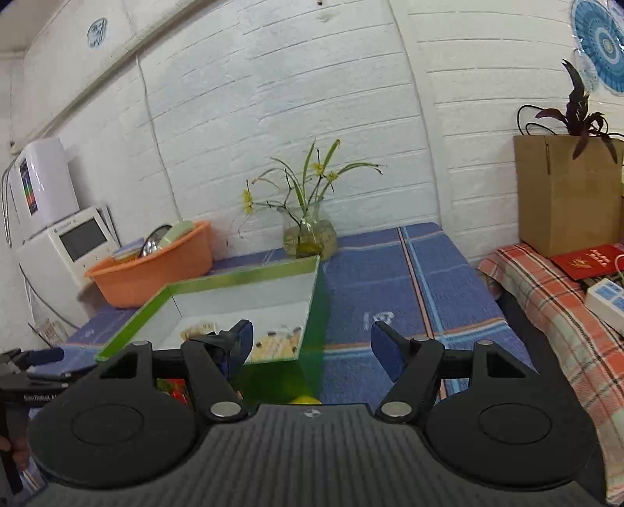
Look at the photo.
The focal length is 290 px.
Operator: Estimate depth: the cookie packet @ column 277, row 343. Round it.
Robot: 13 inches
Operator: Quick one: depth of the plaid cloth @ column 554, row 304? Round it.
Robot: 14 inches
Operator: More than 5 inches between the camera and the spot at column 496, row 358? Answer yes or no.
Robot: No
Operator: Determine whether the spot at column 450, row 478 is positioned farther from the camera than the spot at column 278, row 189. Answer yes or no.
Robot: No
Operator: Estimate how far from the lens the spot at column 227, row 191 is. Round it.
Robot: 27 inches
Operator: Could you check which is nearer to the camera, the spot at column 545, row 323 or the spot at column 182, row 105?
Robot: The spot at column 545, row 323
